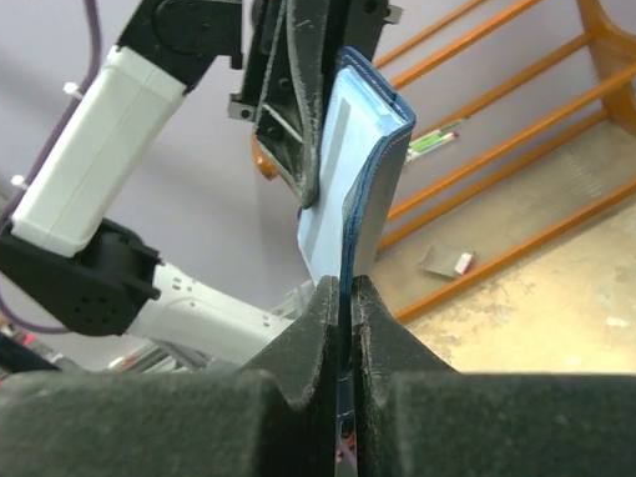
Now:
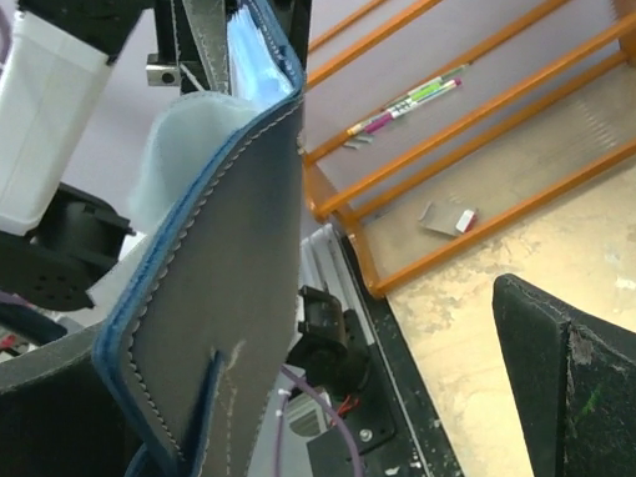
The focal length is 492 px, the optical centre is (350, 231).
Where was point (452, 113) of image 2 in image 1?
[450, 162]
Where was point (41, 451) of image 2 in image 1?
on the gripper
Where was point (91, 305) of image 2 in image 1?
[121, 331]
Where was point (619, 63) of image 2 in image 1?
[601, 119]
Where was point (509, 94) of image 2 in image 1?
[503, 146]
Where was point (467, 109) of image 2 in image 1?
[464, 159]
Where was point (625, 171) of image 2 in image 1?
[611, 218]
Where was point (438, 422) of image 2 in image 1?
hidden
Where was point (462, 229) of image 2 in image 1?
[460, 271]
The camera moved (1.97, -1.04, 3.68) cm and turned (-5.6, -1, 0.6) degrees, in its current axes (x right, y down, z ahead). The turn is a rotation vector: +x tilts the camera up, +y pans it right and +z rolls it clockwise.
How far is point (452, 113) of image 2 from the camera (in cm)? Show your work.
Same point in image 1: (450, 162)
Lens distortion: small
Corrected for the turn = (450, 162) rotated by (5.6, 1, -0.6) degrees = (460, 111)
Disparity in x = 460 - 452 = 8 px, too small to triangulate
Estimated depth ~ 67.1 cm
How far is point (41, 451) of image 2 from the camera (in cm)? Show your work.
Same point in image 1: it moves with the camera, so can't triangulate
Estimated depth ~ 7.2 cm
